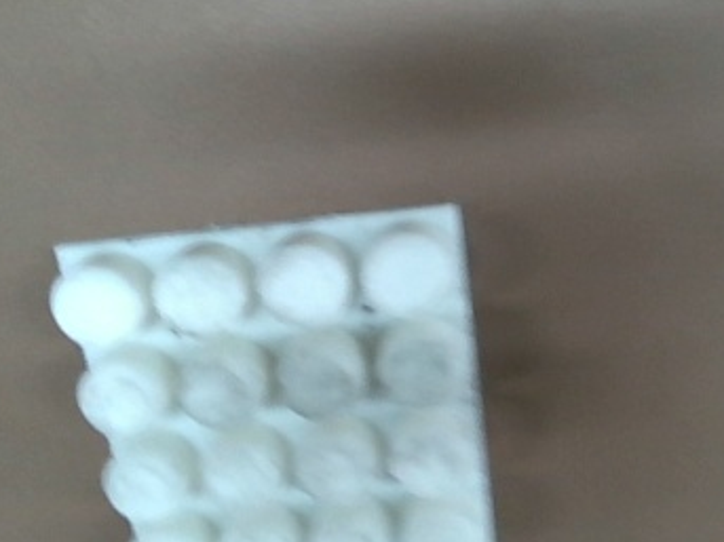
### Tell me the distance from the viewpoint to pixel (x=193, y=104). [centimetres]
25.4 cm.

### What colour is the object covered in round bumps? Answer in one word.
White

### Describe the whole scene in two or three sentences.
A flat white object covered with rows of round bumps sits against a plain brown surface. It runs out of view at the bottom of the photo. The picture is blurry, and there are soft shadows on the brown background.

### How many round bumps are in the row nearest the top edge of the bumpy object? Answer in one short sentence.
There are four round bumps in that row.

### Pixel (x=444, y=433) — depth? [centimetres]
25.0 cm.

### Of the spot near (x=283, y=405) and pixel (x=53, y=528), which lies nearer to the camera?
The spot near (x=283, y=405).

